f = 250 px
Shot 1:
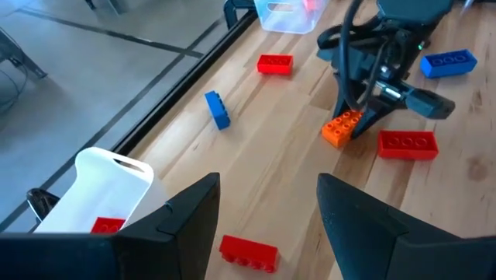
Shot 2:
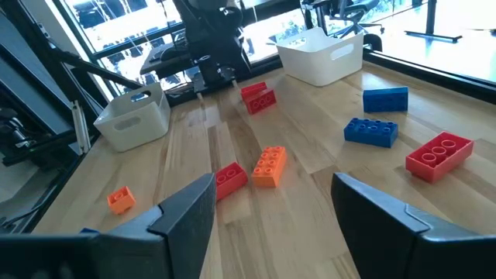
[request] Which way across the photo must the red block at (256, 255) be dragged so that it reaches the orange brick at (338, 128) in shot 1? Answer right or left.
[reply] right
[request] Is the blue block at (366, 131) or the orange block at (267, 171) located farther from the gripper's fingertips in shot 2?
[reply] the blue block
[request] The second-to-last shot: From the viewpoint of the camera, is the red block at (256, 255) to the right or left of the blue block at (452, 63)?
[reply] left
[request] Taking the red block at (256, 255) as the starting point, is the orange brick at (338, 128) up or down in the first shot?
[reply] up
